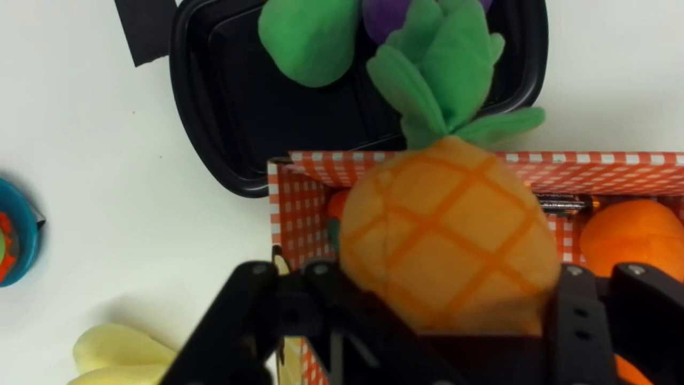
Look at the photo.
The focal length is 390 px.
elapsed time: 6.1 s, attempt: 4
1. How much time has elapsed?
6.1 s
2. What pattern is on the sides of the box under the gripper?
red and white checks
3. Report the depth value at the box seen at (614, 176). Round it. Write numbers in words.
eight inches
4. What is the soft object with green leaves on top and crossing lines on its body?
It is a plush toy pineapple.
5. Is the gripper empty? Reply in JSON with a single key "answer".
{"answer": "no"}
